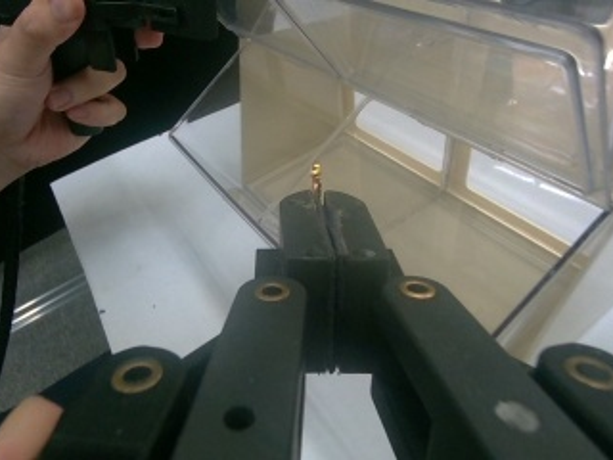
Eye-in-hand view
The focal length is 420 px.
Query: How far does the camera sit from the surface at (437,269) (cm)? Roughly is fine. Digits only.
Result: 28
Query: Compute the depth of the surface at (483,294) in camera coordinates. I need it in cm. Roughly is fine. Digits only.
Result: 27
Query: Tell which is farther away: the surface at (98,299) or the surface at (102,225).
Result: surface at (102,225)
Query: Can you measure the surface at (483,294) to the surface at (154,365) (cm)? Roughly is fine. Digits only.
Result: 24
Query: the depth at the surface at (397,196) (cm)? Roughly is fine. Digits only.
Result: 33
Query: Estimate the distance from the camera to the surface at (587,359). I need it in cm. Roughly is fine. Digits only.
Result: 6
